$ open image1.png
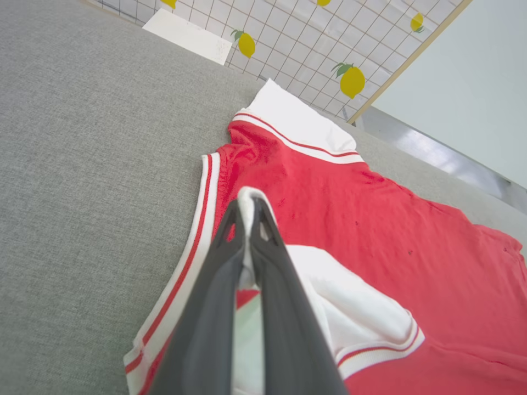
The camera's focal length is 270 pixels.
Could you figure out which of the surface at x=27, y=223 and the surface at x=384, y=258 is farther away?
the surface at x=384, y=258
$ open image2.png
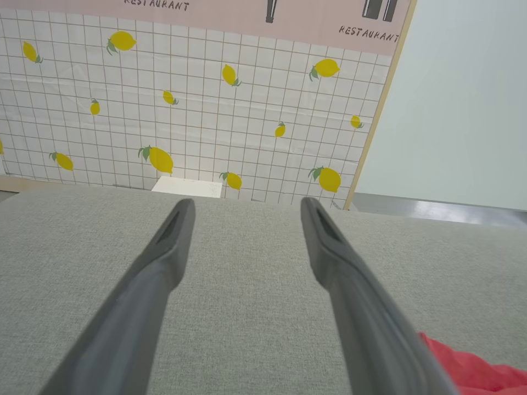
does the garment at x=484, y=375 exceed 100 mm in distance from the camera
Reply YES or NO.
YES
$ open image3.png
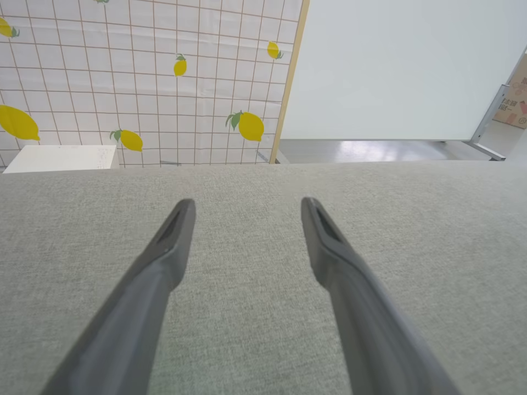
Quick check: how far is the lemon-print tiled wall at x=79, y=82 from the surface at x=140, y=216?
586 mm
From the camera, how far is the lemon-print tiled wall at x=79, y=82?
570 mm
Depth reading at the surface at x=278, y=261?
173 mm
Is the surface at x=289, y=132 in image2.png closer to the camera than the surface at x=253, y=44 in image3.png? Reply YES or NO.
NO
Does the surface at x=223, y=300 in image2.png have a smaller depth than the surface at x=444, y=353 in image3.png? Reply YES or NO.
NO
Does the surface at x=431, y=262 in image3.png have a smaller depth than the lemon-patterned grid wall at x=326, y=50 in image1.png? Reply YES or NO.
YES
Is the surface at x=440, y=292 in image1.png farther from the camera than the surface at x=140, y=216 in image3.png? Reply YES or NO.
YES
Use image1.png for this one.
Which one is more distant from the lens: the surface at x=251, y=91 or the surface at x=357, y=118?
the surface at x=357, y=118
